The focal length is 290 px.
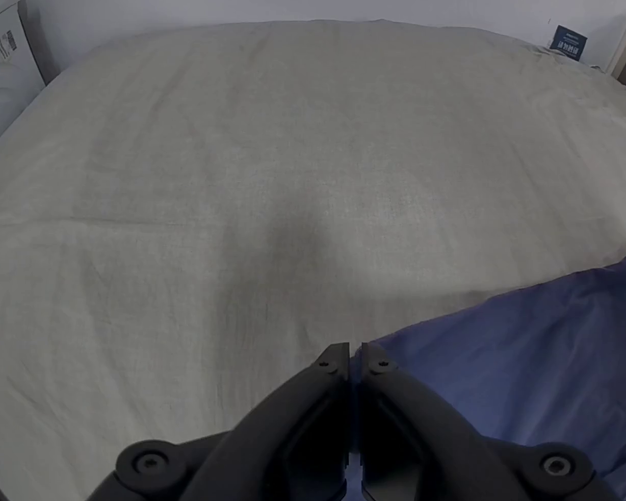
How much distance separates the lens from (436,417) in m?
0.063

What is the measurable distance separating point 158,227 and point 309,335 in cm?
17.6

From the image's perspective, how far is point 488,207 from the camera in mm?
262

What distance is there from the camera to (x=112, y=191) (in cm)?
28.2

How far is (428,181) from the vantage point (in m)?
0.280

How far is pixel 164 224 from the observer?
0.853ft

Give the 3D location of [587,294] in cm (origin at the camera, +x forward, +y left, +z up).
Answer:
(18.7, -25.4, -5.1)

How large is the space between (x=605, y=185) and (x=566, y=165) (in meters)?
0.087

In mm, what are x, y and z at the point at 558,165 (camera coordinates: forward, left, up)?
(295, -345, 114)

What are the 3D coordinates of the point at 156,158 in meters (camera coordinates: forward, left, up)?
(0.306, 0.191, 0.103)

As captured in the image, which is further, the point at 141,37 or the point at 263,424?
the point at 141,37

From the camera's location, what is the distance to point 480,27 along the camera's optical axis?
605 mm

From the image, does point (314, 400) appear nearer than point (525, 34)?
Yes

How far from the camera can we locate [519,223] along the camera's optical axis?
251 millimetres

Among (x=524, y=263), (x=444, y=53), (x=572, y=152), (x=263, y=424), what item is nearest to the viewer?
(x=263, y=424)

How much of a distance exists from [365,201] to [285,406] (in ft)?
0.730

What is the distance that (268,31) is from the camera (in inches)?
21.35

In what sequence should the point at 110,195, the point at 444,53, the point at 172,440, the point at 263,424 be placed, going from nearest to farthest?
the point at 263,424 < the point at 172,440 < the point at 110,195 < the point at 444,53

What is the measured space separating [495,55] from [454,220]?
0.582m

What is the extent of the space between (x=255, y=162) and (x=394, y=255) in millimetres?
173

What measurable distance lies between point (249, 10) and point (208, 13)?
12.6cm

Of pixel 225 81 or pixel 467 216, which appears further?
pixel 225 81

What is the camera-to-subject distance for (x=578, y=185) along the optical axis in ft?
0.907
